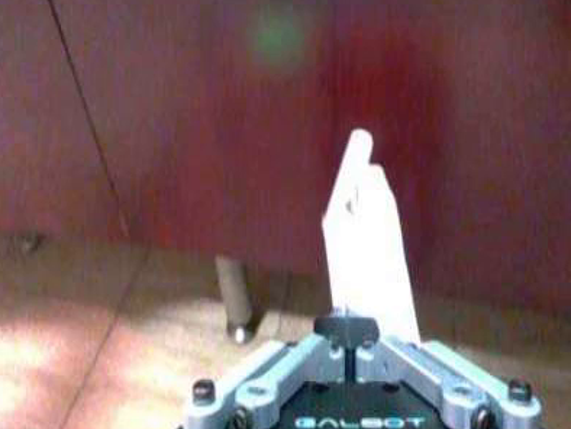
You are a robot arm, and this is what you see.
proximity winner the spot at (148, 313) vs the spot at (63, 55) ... spot at (63, 55)
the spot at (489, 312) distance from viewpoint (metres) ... 0.822
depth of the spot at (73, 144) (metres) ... 0.638
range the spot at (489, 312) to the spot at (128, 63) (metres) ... 0.662
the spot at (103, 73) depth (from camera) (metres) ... 0.563
